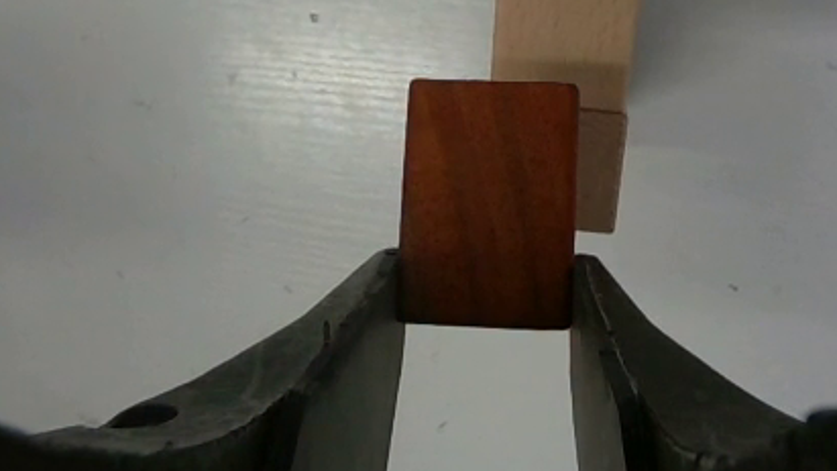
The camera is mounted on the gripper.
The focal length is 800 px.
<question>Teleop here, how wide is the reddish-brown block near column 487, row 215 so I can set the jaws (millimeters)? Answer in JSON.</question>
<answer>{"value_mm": 30}</answer>
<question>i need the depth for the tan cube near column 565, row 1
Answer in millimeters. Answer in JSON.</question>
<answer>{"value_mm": 168}</answer>
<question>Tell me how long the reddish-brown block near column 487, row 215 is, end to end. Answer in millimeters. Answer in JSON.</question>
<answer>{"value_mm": 42}</answer>
